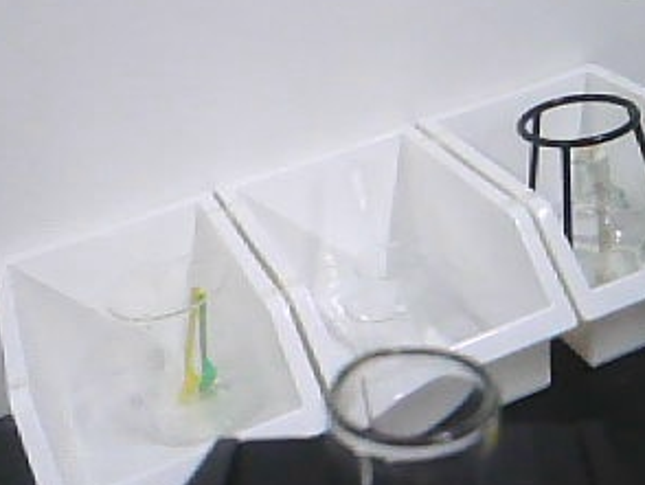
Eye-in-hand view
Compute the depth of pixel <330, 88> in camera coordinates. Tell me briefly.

The distance between the lens and pixel <330, 88> is 77.7 cm.

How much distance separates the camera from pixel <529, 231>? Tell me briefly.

Pixel <529, 231> appears at a camera distance of 64.3 cm.

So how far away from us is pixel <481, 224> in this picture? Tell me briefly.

Looking through the camera, pixel <481, 224> is about 69.1 cm away.

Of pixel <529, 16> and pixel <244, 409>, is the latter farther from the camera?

no

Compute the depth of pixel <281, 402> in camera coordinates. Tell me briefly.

Looking through the camera, pixel <281, 402> is about 62.4 cm away.

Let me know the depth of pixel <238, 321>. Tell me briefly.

The z-distance from the camera to pixel <238, 321> is 67.1 cm.

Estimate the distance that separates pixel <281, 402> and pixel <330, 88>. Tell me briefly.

Pixel <281, 402> and pixel <330, 88> sit about 25.5 cm from each other.

